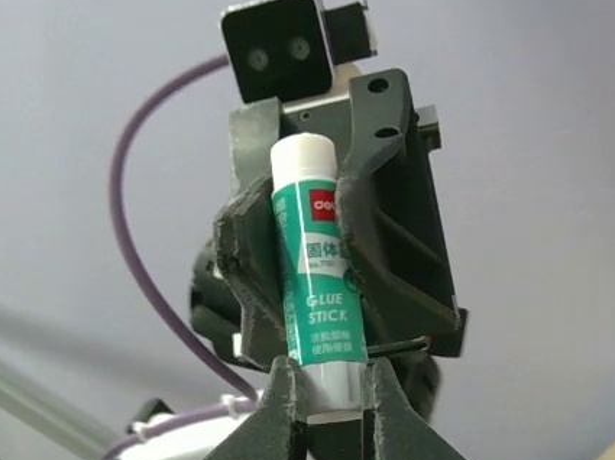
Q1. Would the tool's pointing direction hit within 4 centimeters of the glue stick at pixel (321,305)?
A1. yes

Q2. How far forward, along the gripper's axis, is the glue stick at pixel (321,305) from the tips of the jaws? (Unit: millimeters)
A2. The approach depth from the fingertips to the glue stick at pixel (321,305) is about 19 millimeters.

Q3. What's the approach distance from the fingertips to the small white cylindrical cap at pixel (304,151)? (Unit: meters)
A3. Looking down the gripper's axis, the fingertips are behind the small white cylindrical cap at pixel (304,151) by 0.061 meters.

